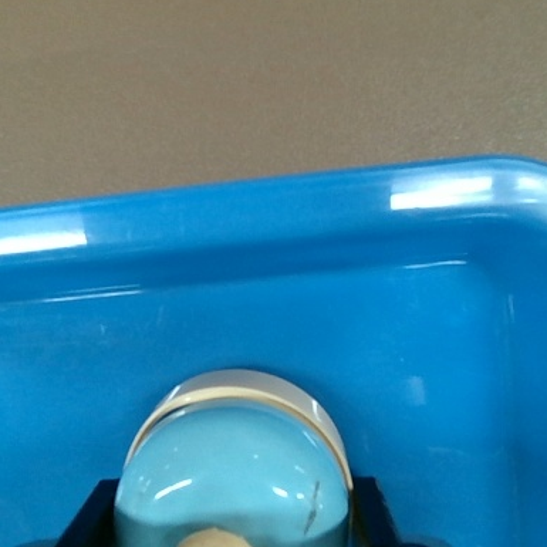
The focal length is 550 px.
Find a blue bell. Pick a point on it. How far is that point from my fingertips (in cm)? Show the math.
Where the fingertips would meet: pixel (236, 500), depth ~ 16.4 cm
Blue bell: pixel (235, 512), depth ~ 12.0 cm
Forward = object depth - fingertip depth = 12.0 - 16.4 = -4.4 cm
Right of the fingertips ~ 0.3 cm
Down from the fingertips ~ -1.4 cm
Distance = sqrt(forward**2 + right**2 + down**2) = sqrt((-4.4)**2 + 0.3**2 + (-1.4)**2) = 4.6 cm
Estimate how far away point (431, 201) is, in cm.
12.0
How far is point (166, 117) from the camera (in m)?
0.16
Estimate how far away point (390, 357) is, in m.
0.16
